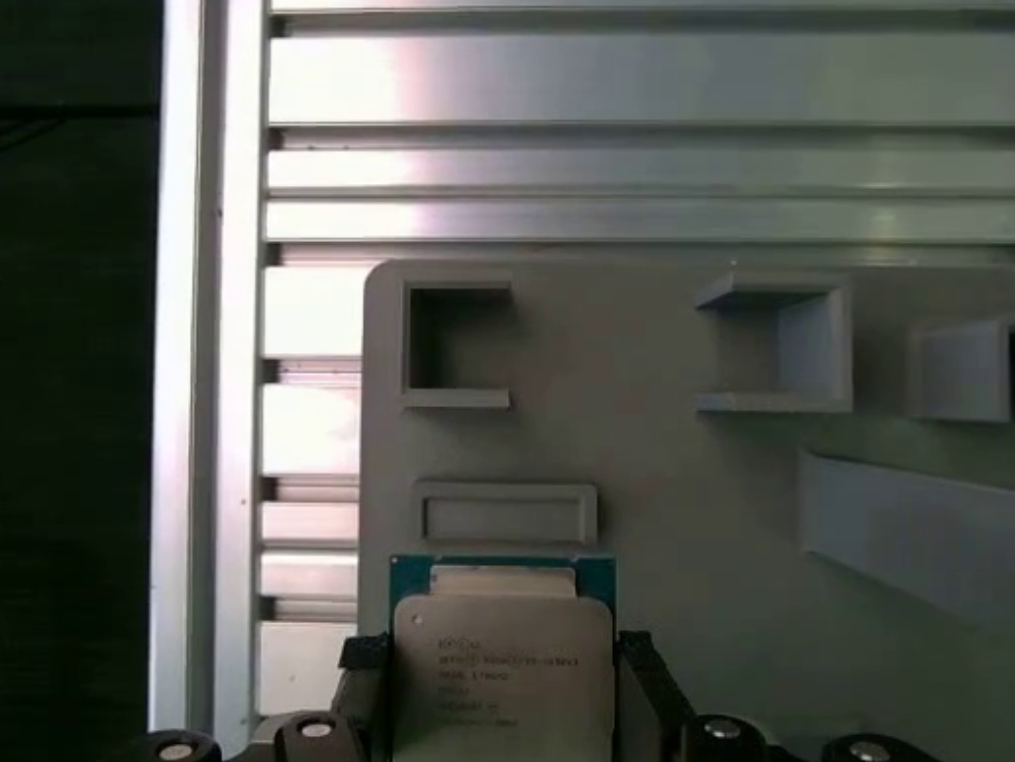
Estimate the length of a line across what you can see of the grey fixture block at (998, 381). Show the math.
Physical span ~ 2.8 cm
Opposite edges: (998, 319), (998, 421)
Span in pixels = 421 - 319 = 102 px
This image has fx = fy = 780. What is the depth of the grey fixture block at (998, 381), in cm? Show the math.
Distance from the camera = focal length * physical span / span in pixels = 780 * 2.8 / 102 = 21.4 cm
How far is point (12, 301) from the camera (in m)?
1.133
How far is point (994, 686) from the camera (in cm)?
24.5
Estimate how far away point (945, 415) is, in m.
0.231
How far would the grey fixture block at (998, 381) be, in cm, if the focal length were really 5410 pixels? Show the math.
Distance from the camera = focal length * physical span / span in pixels = 5410 * 2.8 / 102 = 148.5 cm
